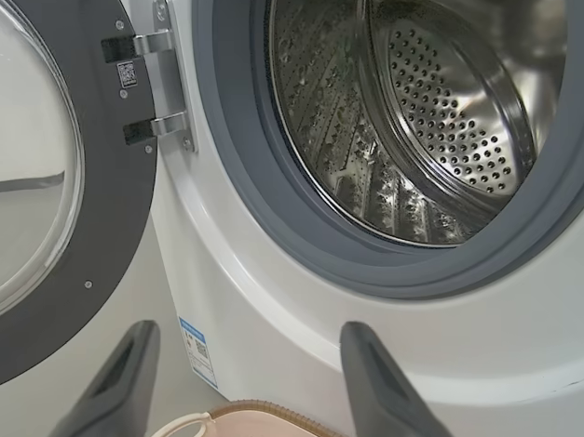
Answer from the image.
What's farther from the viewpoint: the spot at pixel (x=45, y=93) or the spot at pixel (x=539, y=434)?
The spot at pixel (x=45, y=93).
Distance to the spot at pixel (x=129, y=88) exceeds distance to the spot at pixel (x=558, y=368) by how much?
About 145 millimetres.
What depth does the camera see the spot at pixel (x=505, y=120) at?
About 589 millimetres.
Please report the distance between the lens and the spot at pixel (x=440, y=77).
About 613 millimetres.
